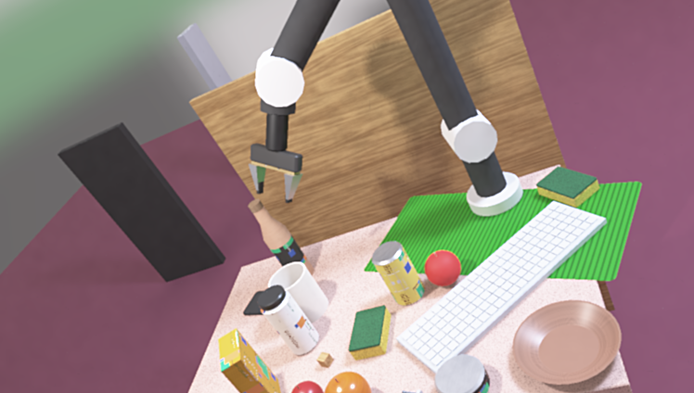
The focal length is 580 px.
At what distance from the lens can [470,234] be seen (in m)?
1.251

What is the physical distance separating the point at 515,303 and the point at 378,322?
0.857 ft

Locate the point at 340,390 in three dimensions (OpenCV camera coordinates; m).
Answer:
(-0.010, 0.321, 0.963)

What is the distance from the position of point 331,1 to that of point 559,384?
74.5 cm

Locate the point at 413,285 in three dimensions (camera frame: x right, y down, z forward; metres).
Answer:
(0.130, 0.176, 1.142)

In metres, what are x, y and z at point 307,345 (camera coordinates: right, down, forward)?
(-0.079, 0.301, 1.181)

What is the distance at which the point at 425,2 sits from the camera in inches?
42.06

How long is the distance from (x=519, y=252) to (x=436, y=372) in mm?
302

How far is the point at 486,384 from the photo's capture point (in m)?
0.906

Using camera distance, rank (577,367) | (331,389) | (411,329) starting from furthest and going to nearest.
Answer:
(411,329) > (331,389) > (577,367)

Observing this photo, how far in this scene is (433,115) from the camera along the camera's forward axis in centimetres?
157.8

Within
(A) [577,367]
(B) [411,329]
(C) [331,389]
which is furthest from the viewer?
(B) [411,329]

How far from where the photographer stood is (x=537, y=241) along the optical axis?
1110 mm

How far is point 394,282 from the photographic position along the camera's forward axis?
1129mm

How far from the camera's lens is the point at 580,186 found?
116.1 centimetres

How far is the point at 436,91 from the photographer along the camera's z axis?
1.150 meters

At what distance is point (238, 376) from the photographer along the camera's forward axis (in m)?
1.030

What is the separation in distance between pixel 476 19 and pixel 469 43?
0.201 feet

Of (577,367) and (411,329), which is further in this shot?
(411,329)

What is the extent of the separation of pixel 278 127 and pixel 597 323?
2.242ft

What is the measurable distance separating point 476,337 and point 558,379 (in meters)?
0.174
